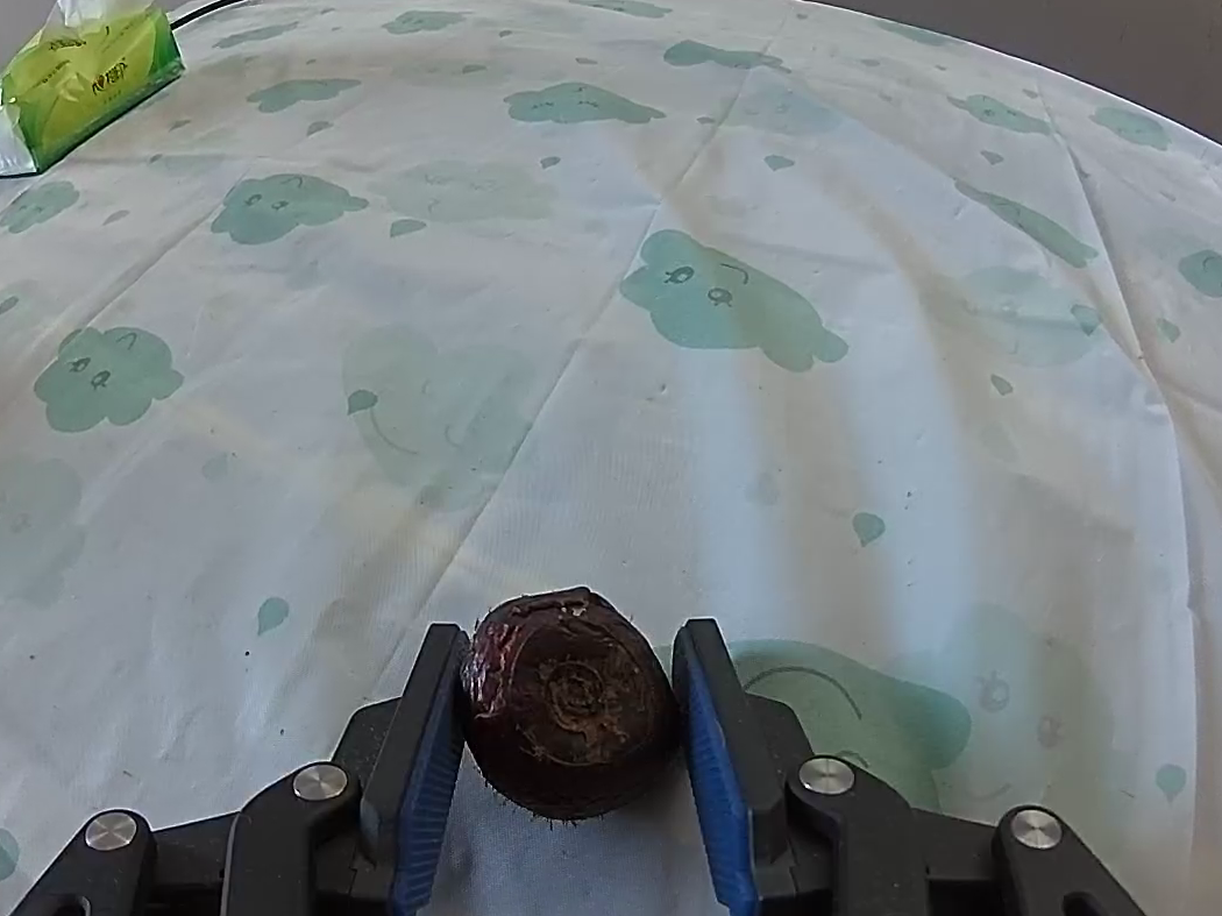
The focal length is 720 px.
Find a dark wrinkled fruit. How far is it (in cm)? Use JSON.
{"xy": [569, 709], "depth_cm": 9.9}
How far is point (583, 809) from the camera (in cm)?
9.8
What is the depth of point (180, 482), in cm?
15.7
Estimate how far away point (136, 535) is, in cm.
14.7
